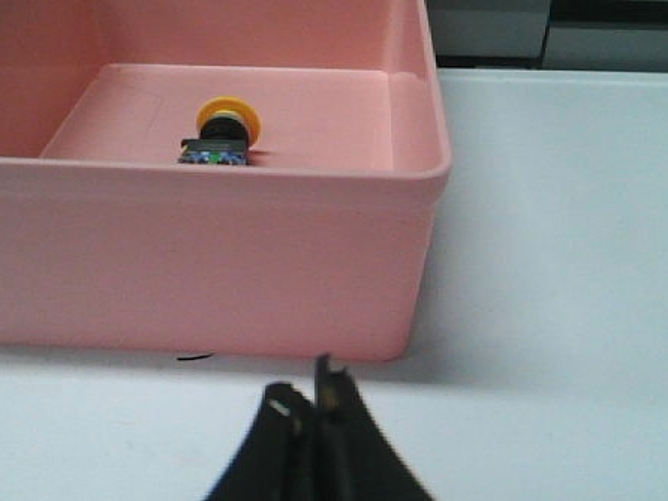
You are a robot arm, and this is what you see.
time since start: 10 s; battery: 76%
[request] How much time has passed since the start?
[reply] 10 s have passed since the start.
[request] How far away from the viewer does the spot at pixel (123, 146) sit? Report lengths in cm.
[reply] 46.3 cm
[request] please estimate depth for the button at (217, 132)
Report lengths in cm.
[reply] 41.7 cm
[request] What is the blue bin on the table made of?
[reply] The bin is pink, not blue, and it looks like plastic.
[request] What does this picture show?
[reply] A dark gripper points toward a pink plastic bin on a pale surface, with a small yellow-topped black part inside the bin.
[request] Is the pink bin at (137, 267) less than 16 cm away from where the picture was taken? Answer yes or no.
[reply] no
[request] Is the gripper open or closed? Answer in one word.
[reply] Closed
